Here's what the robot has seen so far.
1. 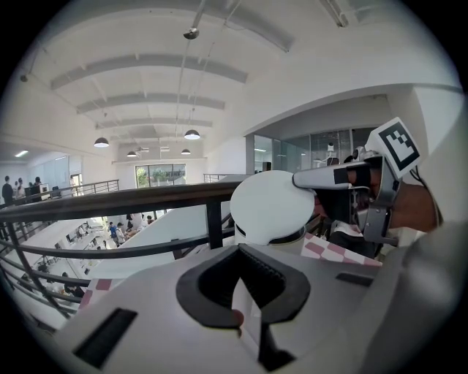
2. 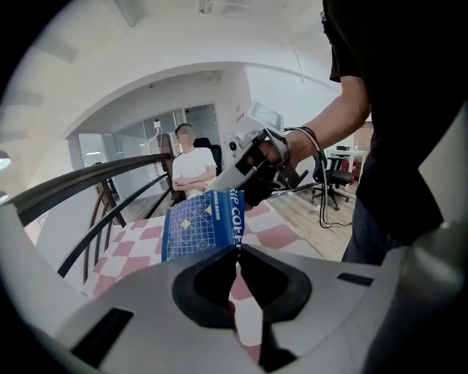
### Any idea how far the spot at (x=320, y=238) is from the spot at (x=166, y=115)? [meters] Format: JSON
{"estimate_m": 4.34}

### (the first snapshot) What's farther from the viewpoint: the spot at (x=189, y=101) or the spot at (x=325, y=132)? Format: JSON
{"estimate": "spot at (x=189, y=101)"}

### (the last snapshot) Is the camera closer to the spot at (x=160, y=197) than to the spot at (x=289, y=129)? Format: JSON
{"estimate": false}

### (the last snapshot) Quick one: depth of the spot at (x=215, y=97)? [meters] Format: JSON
{"estimate_m": 2.53}

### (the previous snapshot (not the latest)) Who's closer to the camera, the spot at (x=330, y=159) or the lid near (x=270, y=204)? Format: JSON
{"estimate": "lid near (x=270, y=204)"}

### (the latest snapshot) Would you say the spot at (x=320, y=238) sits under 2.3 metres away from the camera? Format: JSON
{"estimate": true}

